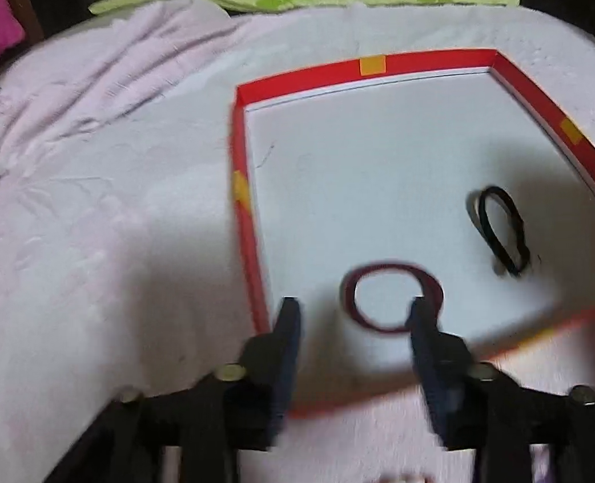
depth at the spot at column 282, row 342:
10 cm.
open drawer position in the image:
No open drawer visible.
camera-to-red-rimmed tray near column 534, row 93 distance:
24 cm.
